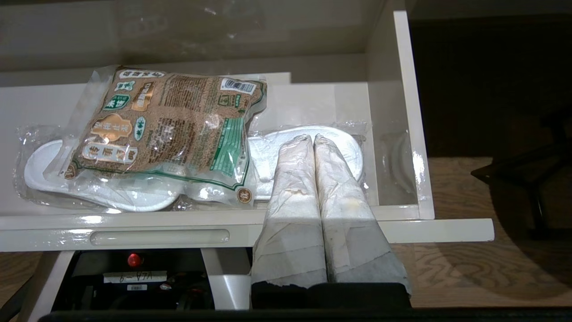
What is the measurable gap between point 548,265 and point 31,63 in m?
1.34

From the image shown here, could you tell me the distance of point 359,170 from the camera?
0.41 metres

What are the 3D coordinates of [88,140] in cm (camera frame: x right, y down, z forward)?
(-29.8, -3.5, 42.4)

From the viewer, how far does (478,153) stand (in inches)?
33.94

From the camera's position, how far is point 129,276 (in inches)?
22.47

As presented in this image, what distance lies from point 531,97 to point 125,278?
1.21 metres

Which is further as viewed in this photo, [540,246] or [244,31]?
[540,246]

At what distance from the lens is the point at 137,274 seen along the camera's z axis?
57.1 cm

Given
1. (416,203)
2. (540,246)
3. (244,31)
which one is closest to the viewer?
(416,203)

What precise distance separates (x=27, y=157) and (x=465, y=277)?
104.5cm

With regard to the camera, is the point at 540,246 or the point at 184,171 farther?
the point at 540,246

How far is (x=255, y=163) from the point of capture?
43.2 centimetres

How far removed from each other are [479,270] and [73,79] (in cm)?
109.2

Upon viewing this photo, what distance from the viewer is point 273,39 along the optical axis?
456 millimetres

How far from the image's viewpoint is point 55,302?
544mm

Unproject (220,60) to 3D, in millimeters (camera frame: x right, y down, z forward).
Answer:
(-122, -188, 518)

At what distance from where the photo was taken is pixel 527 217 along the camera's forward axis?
2.763 ft

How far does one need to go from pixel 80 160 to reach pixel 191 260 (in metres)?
0.27

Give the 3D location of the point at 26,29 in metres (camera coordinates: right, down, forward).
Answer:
(-0.382, -0.197, 0.413)

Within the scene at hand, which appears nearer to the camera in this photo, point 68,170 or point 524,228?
point 68,170

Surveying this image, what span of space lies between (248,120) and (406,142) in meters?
0.23

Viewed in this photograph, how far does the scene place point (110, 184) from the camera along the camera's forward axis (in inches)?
16.57

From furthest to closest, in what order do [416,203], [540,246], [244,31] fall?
[540,246]
[244,31]
[416,203]
